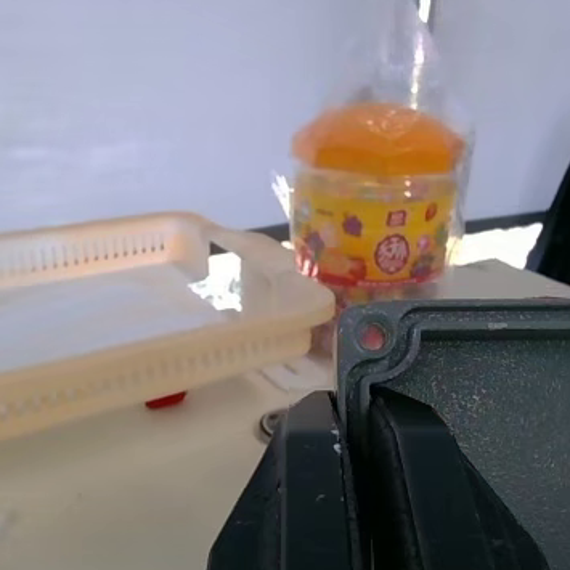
> How long does the lid near x=373, y=138 measure from end to end?
Roughly 14.7 centimetres at its longest.
